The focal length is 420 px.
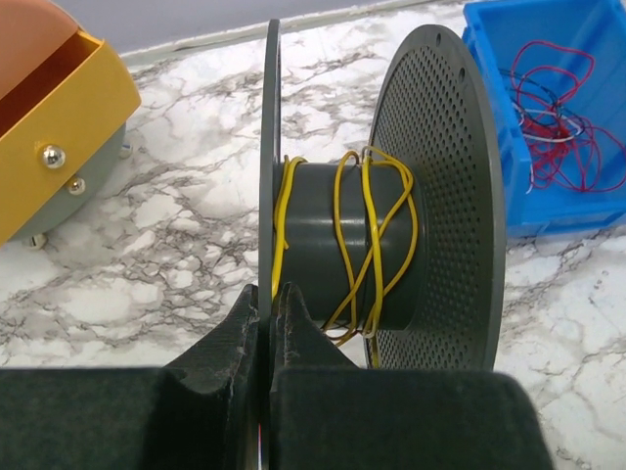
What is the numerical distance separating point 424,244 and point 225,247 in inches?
13.60

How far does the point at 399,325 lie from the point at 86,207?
0.463 m

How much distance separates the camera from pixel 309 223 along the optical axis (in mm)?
167

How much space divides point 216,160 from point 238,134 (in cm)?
4.5

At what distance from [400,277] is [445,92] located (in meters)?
0.070

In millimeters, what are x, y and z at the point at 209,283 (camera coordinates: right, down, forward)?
(-114, 53, 461)

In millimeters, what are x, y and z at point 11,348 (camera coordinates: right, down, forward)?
(-330, 123, 442)

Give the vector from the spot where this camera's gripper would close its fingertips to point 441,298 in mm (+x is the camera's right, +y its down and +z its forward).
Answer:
(59, 2, 3)

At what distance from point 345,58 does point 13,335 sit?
21.02 inches

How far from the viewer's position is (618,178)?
452 millimetres

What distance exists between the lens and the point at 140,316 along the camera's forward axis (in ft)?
1.476

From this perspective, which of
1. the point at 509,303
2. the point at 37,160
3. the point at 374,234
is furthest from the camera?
the point at 509,303

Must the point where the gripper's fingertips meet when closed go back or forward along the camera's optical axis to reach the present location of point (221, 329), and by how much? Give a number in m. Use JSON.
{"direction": "back", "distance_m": 0.050}

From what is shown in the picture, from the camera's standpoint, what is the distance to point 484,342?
125mm

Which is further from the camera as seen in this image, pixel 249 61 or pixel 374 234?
pixel 249 61

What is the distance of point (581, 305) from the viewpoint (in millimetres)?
432

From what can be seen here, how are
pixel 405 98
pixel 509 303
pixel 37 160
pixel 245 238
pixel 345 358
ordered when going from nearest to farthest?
pixel 345 358 → pixel 405 98 → pixel 37 160 → pixel 509 303 → pixel 245 238

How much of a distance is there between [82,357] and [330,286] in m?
0.381

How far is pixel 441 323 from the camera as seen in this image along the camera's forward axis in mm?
151

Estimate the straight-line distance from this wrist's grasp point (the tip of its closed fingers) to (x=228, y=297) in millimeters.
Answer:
319

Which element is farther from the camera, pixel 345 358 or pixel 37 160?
pixel 37 160

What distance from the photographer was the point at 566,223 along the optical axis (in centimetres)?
42.6

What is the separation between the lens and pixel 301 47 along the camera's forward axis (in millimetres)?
599

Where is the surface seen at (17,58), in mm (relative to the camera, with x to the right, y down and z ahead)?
(-253, -151, 349)

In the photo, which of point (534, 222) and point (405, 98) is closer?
point (405, 98)

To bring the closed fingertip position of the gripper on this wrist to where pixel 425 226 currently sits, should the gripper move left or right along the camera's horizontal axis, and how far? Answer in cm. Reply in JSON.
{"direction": "right", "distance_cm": 5.7}

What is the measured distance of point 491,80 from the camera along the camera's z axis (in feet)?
1.358
